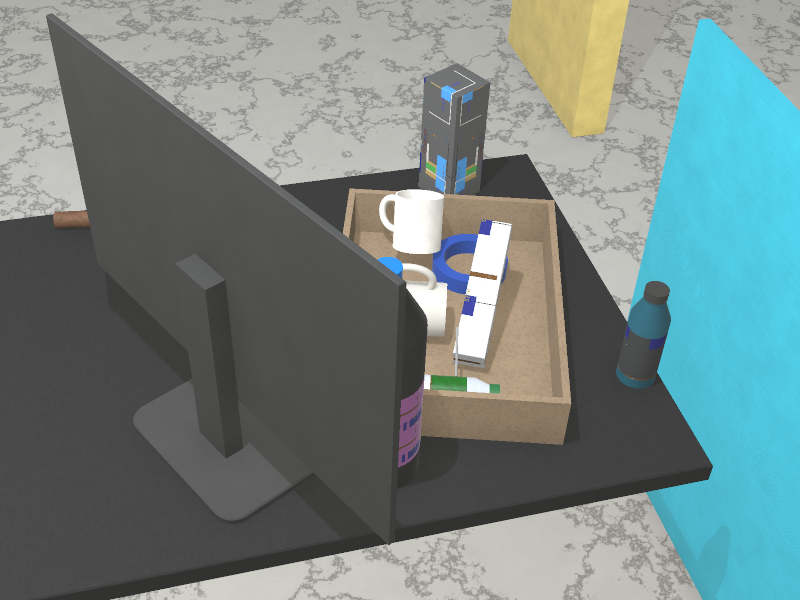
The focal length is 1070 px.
depth reading for the spot at pixel x=302, y=195:
168 centimetres
nearest to cam (the spot at pixel x=246, y=580|the bottle near x=645, y=337):
the bottle near x=645, y=337
depth reading for the monitor near x=243, y=304:
111 centimetres
the mug near x=415, y=220 distance from viewpoint:
150 centimetres
